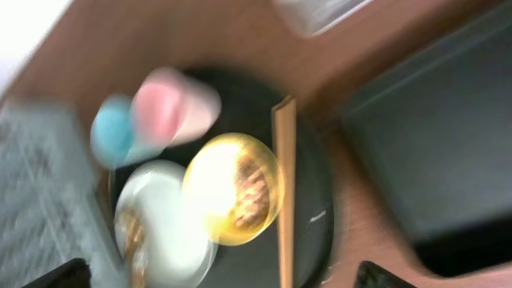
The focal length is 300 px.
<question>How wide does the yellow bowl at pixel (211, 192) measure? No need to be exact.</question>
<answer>roughly 5in</answer>
